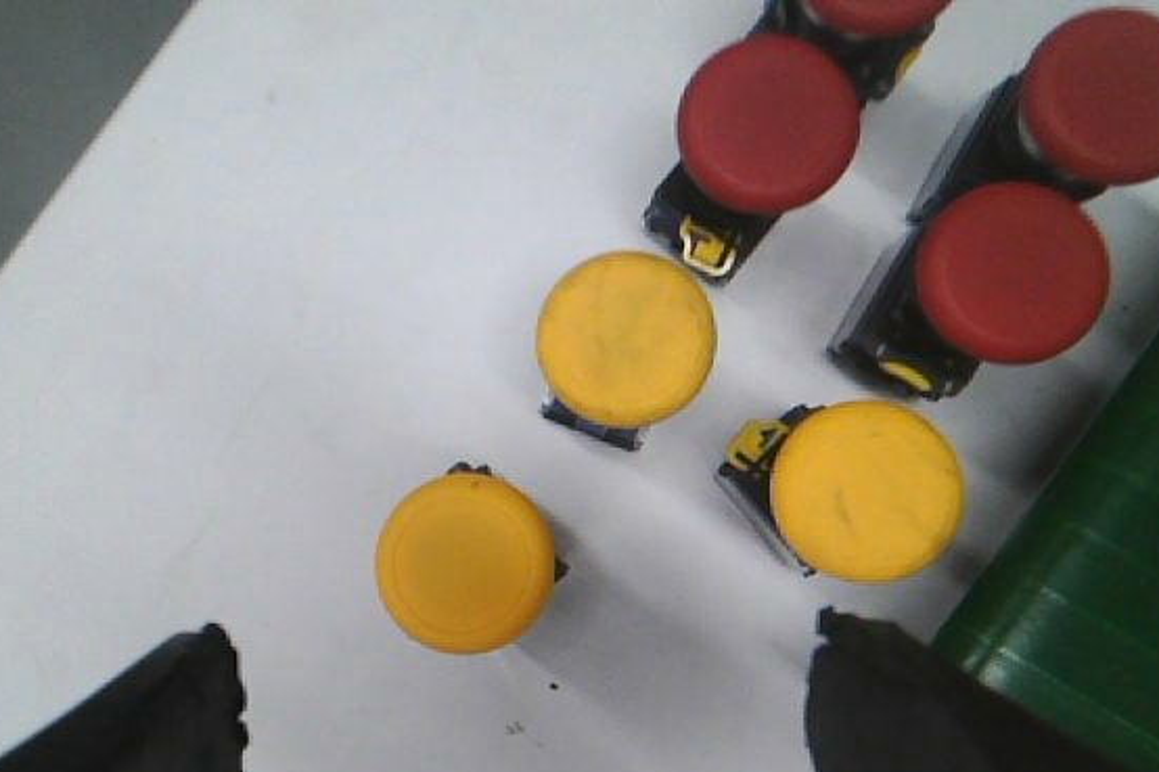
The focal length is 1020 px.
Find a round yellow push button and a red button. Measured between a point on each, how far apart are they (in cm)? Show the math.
Round yellow push button: pixel (467, 545), depth ≈ 21.5 cm
Red button: pixel (768, 109), depth ≈ 21.7 cm
Offset across the image ≈ 11.1 cm
Depth offset = 21.7 - 21.5 = 0.2 cm
Total distance = √(offset across the image² + depth offset²) = √(11.1² + 0.2²) = 11.1 cm
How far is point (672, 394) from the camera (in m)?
0.215
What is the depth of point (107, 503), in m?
0.296
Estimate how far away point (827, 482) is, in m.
0.212
